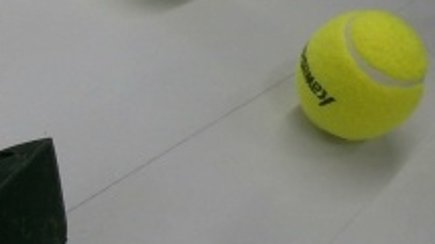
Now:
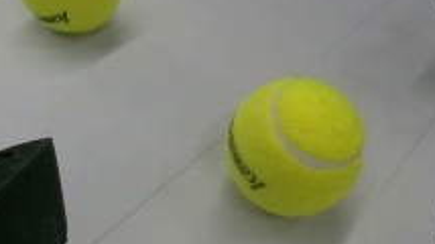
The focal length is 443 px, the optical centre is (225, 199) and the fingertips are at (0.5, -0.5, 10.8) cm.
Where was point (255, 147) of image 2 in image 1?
[327, 64]
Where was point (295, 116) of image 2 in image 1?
[367, 36]
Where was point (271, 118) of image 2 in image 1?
[344, 38]
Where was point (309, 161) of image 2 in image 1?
[378, 77]
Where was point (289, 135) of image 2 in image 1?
[361, 51]
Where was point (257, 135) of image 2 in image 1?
[330, 52]
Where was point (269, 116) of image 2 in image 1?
[342, 36]
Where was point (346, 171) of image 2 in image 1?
[410, 92]
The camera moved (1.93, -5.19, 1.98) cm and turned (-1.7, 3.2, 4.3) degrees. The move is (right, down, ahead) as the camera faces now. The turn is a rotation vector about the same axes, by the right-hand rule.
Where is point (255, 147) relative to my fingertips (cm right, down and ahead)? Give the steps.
Same point in image 1: (327, 64)
Lens distortion: small
With the camera's turn undone = (327, 64) rotated by (1.7, -3.2, -4.3) degrees = (291, 45)
Shift in y = 45 - 147 = -102 px
Pixels from centre = 45 - 199 = -154 px
Depth = (focal length · move down - pixels from centre · move ahead) / shift = (443 · (-5.19) - (-154) · 1.98) / (-102) = (-2299.17 - (-304.92)) / (-102) = -1994.25 / (-102) = 19.6 cm
Right of the camera = (x - centre x) · depth / focal length = (255 - 225) · 19.6 / 443 = 1.3 cm
Down from the camera = (y - centre y) · depth / focal length = (147 - 199) · 19.6 / 443 = -2.3 cm
From the fingertips = (right, down, depth) - fingertips = (1.3, -2.3, 19.6) - (0.5, -0.5, 10.8) = (0.8, -1.8, 8.8) cm
Would closing now pinch that exact spot? no
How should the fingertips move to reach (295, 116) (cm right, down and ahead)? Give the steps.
Same point in image 1: (367, 36)
Lens distortion: small
With the camera's turn undone = (367, 36) rotated by (1.7, -3.2, -4.3) degrees = (329, 14)
Shift in y = 14 - 116 = -102 px
Pixels from centre = 14 - 199 = -185 px
Depth = (focal length · move down - pixels from centre · move ahead) / shift = (443 · (-5.19) - (-185) · 1.98) / (-102) = (-2299.17 - (-366.3)) / (-102) = -1932.87 / (-102) = 18.9 cm
Right of the camera = (x - centre x) · depth / focal length = (295 - 225) · 18.9 / 443 = 3.0 cm
Down from the camera = (y - centre y) · depth / focal length = (116 - 199) · 18.9 / 443 = -3.5 cm
From the fingertips = (right, down, depth) - fingertips = (3.0, -3.5, 18.9) - (0.5, -0.5, 10.8) = (2.5, -3.0, 8.1) cm
Would closing now pinch that exact spot? no
